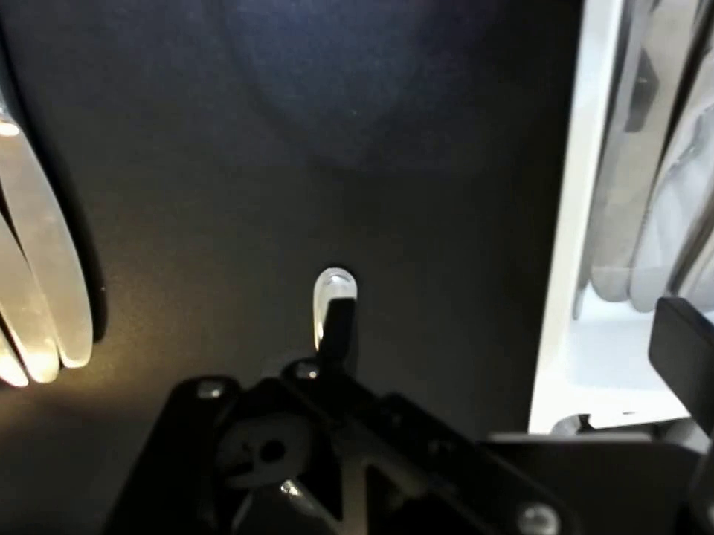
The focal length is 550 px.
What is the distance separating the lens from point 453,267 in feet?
0.693

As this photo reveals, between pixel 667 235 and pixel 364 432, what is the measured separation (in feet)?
0.494

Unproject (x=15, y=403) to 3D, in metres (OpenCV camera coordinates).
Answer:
(-0.157, 0.063, 0.269)

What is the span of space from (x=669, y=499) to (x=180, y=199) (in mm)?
176

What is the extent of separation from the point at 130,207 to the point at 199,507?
0.148 m

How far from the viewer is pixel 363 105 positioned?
7.00 inches

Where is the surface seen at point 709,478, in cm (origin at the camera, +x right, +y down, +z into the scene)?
(4.8, 2.9, 7.1)

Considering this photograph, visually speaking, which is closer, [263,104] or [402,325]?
[263,104]

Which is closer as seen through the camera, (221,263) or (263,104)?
(263,104)

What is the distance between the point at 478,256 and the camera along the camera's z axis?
207 millimetres

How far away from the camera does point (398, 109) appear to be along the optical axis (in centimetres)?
17.8

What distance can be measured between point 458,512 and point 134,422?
0.238 metres

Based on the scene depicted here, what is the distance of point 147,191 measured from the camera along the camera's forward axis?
7.92 inches

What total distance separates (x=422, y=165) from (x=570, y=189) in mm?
60

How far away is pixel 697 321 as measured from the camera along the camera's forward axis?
0.132 meters

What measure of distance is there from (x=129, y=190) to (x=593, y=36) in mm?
159

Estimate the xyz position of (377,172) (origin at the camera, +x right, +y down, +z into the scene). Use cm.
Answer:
(0.7, -3.3, 19.1)

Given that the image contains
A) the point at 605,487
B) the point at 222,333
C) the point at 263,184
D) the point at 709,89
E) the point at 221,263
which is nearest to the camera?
the point at 605,487

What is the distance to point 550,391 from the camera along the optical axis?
20.4cm

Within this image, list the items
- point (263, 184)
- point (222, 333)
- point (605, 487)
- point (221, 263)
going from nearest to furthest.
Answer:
point (605, 487) < point (263, 184) < point (221, 263) < point (222, 333)

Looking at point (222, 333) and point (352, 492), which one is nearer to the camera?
point (352, 492)

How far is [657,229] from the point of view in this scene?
18.3cm

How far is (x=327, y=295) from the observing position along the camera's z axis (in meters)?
0.221
